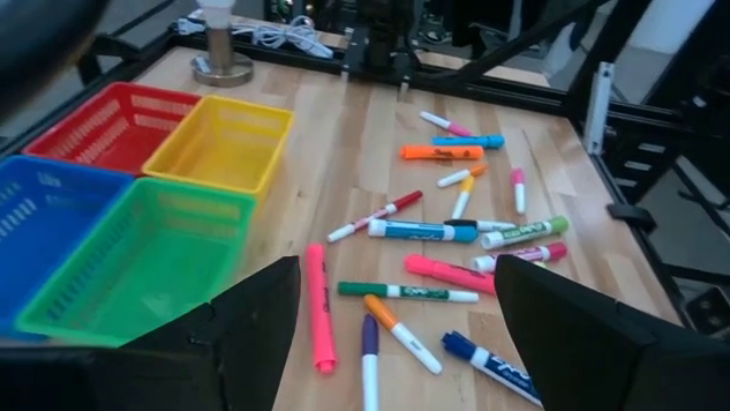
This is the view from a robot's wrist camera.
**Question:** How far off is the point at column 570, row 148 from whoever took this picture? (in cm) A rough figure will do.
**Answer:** 61 cm

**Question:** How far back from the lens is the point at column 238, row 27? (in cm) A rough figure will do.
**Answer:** 71 cm

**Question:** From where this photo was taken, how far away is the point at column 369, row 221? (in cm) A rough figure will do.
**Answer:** 41 cm

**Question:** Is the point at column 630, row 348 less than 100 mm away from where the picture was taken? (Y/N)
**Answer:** Y

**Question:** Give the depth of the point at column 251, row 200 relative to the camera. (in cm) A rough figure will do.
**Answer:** 34 cm

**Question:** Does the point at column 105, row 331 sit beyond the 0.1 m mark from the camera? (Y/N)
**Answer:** Y

